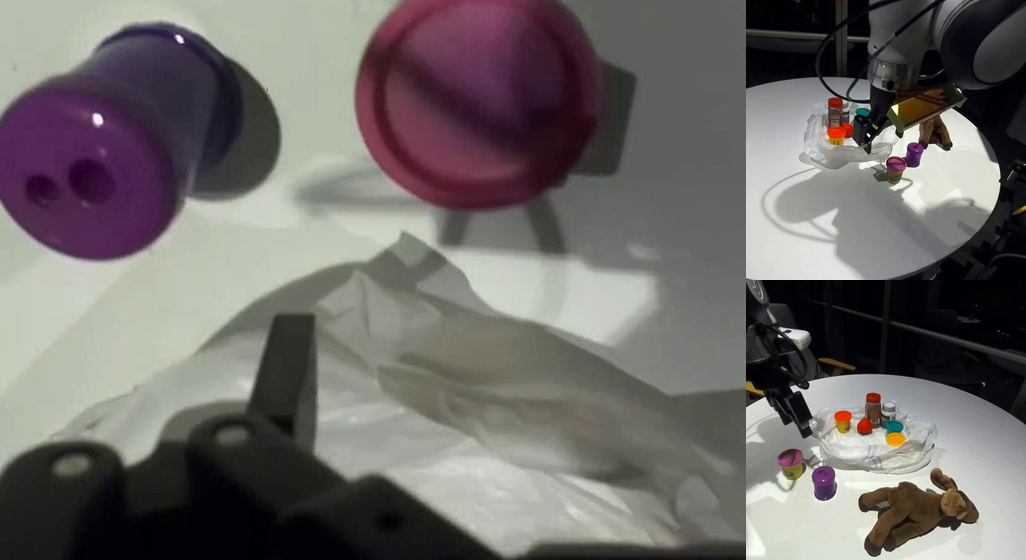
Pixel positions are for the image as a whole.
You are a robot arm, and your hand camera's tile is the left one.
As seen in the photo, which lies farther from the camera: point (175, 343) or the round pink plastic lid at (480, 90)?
Point (175, 343)
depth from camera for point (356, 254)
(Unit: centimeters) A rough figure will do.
Roughly 27 centimeters
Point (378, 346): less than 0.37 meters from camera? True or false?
True
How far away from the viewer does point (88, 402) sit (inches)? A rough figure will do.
Roughly 13 inches
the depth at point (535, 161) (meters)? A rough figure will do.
Roughly 0.19 meters
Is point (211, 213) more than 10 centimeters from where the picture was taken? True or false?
True
